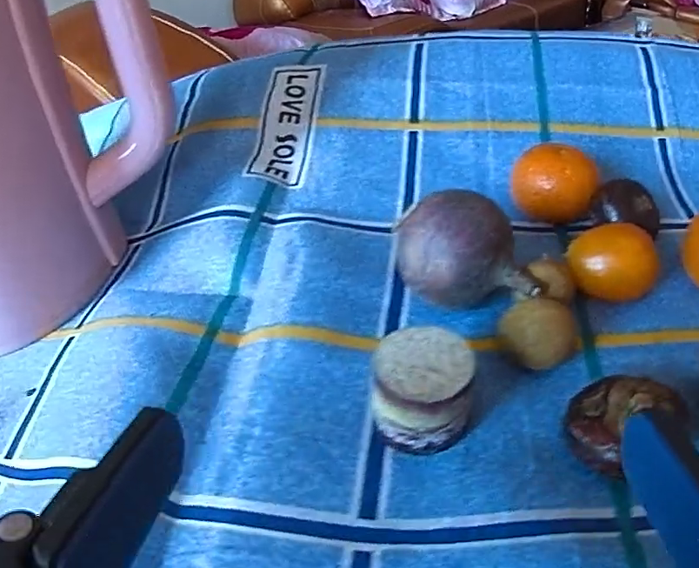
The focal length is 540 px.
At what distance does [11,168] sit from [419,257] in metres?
0.191

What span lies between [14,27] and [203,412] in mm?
191

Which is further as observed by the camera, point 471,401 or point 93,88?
point 93,88

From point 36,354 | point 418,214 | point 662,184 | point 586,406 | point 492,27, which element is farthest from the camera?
point 492,27

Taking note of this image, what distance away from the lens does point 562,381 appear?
0.595 feet

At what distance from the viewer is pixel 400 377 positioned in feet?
0.524

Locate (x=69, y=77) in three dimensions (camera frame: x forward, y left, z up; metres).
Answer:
(0.902, 0.569, 0.399)

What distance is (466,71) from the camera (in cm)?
31.6

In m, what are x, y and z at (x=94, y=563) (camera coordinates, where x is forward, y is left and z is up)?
(0.069, 0.041, -0.044)

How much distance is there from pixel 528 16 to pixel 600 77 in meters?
2.407

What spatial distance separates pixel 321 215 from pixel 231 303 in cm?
7.1

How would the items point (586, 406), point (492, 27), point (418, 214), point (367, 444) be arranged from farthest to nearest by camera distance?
point (492, 27) → point (418, 214) → point (367, 444) → point (586, 406)

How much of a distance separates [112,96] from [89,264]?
747 mm

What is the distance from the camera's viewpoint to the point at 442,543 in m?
0.140

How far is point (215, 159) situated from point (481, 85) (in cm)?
17.2

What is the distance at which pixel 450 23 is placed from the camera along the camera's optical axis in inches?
80.82

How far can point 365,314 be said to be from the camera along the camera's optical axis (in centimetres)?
22.0

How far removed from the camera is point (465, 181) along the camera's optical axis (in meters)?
0.288

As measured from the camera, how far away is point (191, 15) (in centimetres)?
212.4

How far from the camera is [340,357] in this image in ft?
0.668

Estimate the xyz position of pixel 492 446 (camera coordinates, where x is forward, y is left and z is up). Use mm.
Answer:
(167, -47, -55)

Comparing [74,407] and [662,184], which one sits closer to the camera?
[74,407]

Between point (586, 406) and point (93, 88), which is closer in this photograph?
point (586, 406)
